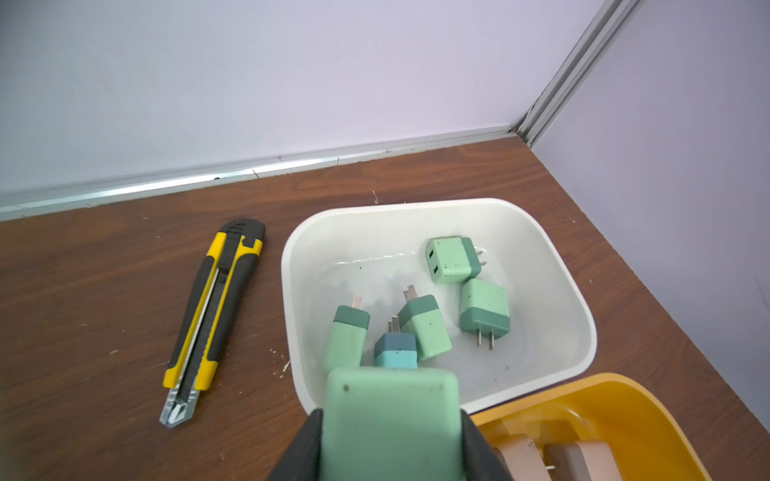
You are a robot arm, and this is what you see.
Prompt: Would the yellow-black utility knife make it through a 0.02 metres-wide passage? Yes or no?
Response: no

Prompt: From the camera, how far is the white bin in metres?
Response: 0.196 metres

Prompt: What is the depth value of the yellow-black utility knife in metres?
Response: 0.218 metres

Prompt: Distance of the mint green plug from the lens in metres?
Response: 0.073 metres

